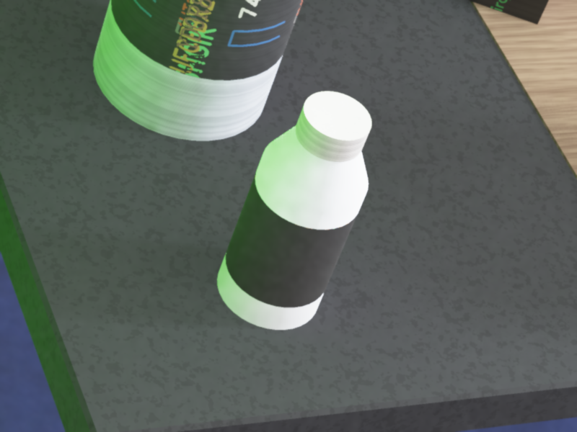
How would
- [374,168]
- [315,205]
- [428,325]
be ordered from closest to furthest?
[315,205] → [428,325] → [374,168]

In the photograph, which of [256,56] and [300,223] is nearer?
[300,223]

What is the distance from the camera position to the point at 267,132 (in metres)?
1.09

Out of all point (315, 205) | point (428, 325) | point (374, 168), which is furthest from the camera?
point (374, 168)

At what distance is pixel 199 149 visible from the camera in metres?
1.07

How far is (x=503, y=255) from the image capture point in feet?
3.53

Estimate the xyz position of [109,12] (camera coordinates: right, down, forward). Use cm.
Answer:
(-8.6, -9.8, 106.8)

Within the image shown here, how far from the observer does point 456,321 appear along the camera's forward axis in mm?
1035

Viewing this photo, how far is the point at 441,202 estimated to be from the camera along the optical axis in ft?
3.58

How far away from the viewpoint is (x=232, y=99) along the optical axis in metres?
1.06

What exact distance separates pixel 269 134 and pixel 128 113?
2.82 inches

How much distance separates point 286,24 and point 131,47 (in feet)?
0.24

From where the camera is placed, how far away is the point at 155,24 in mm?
1032

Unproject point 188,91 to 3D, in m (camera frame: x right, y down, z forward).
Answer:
(-0.047, -0.059, 1.051)

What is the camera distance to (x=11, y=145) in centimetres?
103.5

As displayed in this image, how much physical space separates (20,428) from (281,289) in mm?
1105

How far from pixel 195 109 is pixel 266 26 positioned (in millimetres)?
57

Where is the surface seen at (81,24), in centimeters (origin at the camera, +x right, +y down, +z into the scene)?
(-10.4, -9.6, 111.2)

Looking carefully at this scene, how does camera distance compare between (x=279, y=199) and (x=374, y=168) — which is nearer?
(x=279, y=199)

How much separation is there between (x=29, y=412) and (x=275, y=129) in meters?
1.02

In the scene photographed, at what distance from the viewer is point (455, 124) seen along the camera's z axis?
1138mm

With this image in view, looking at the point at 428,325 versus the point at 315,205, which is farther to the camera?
the point at 428,325

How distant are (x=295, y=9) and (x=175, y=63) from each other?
62mm
